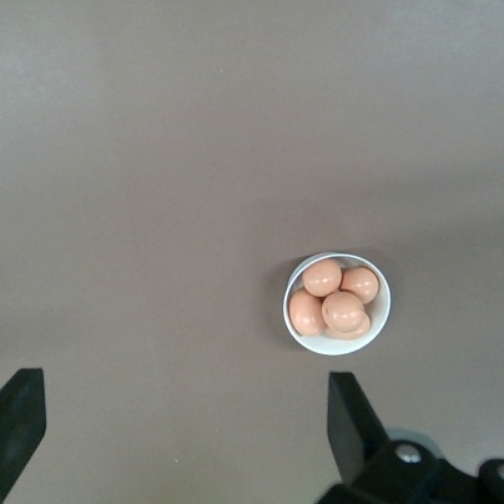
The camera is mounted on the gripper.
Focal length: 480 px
Would the smooth tan-orange egg at x=359, y=280 be in the half of this photo touching the neighbouring image if the neighbour went on the right? yes
Scanning the photo from its right edge to its left, does the centre come after or before the smooth tan-orange egg at x=359, y=280? after
